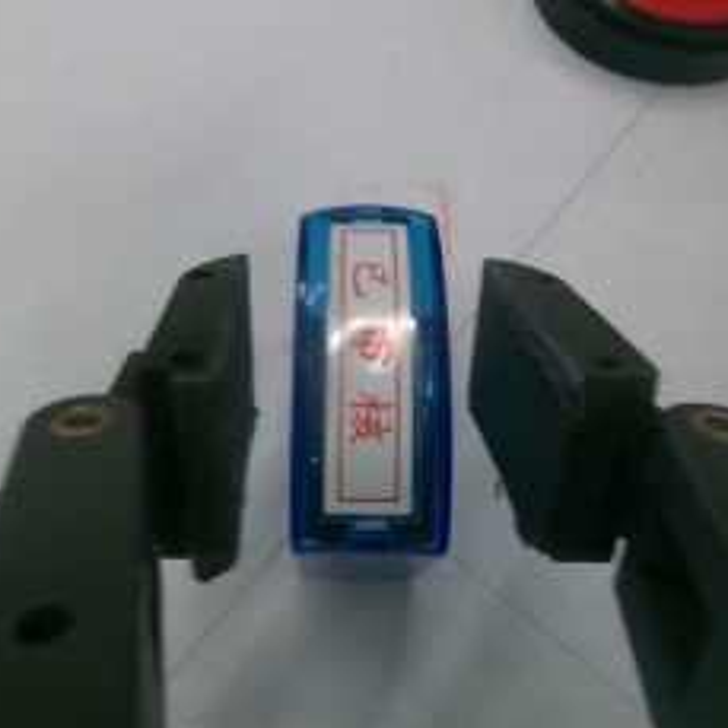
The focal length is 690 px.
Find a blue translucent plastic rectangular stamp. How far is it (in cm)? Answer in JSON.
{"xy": [370, 459], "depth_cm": 9.3}
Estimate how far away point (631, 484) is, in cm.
8.1
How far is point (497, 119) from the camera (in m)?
0.162
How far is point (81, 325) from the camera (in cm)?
15.0
